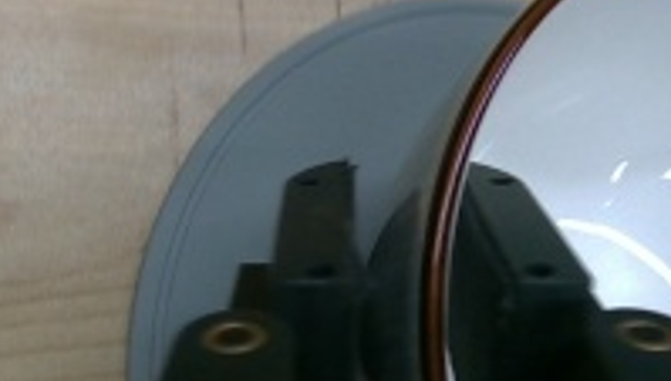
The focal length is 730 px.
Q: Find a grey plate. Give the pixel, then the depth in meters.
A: column 264, row 136, 0.144 m
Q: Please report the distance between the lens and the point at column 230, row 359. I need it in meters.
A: roughly 0.074 m
